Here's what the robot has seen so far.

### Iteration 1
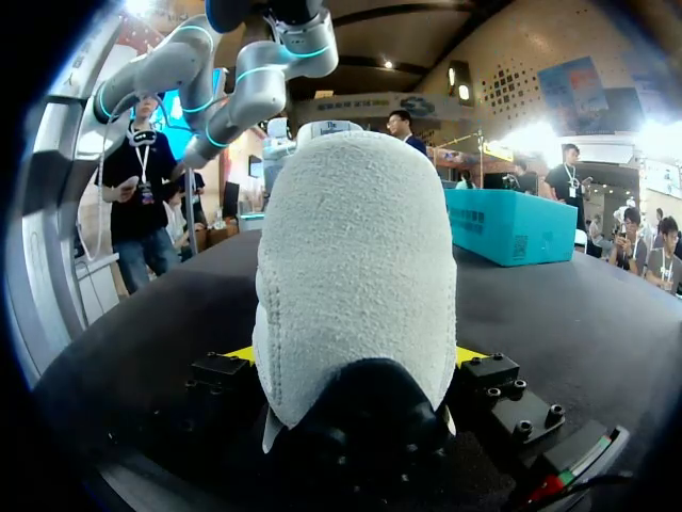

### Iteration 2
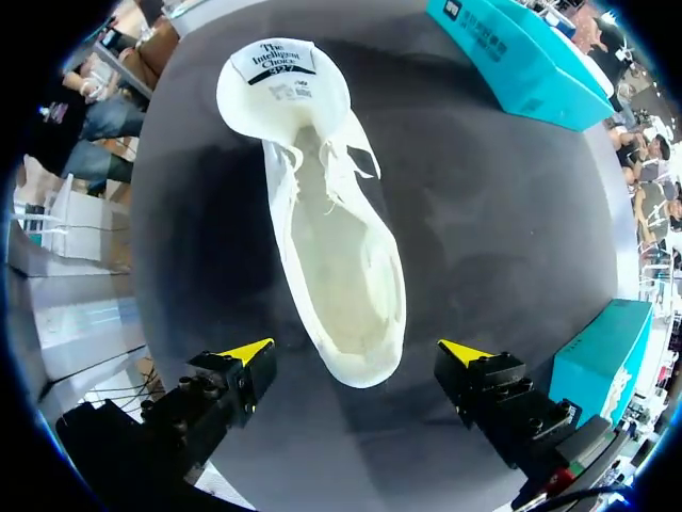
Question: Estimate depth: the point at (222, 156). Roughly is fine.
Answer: 9 inches

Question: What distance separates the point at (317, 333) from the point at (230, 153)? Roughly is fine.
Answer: 10 inches

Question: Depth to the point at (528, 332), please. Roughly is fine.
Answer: 9 inches

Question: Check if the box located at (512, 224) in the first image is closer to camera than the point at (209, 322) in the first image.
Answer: no

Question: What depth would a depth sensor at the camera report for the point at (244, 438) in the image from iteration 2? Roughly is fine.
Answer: 9 inches

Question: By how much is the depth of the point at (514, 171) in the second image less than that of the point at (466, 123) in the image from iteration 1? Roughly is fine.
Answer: 183 inches

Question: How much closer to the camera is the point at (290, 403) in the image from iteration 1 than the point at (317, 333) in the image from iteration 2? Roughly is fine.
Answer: 4 inches

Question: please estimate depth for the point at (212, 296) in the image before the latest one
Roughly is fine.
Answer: 10 inches

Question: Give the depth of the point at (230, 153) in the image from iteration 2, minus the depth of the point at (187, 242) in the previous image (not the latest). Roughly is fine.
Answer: -50 inches

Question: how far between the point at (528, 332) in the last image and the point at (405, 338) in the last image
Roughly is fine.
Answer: 8 inches

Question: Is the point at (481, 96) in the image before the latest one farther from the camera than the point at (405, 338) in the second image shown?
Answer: yes

